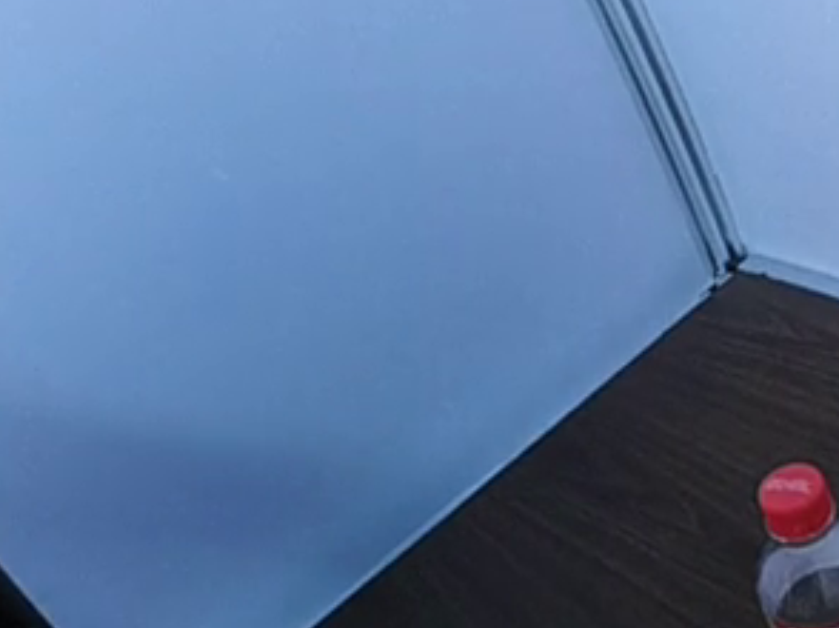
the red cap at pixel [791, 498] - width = 31mm
